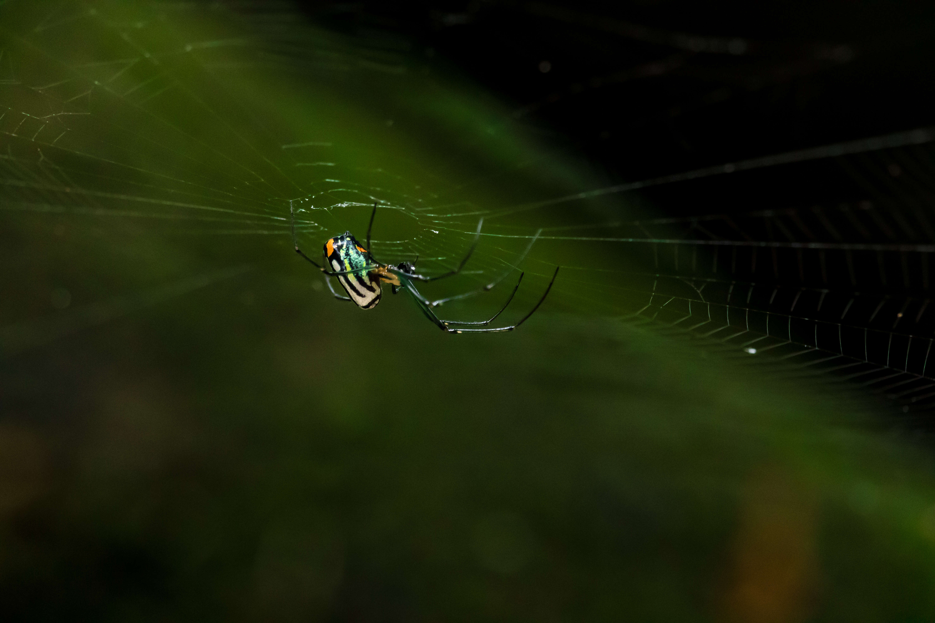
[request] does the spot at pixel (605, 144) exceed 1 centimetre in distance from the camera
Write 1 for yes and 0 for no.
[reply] 1
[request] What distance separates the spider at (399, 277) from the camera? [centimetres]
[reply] Roughly 5.1 centimetres from the viewpoint.
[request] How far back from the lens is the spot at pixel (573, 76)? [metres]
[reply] Close to 0.032 metres.
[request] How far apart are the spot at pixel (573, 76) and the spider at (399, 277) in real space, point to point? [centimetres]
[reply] Close to 2.3 centimetres.
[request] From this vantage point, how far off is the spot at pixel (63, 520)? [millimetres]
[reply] I'd estimate 69 millimetres.
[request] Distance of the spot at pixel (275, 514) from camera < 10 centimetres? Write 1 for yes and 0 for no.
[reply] 1
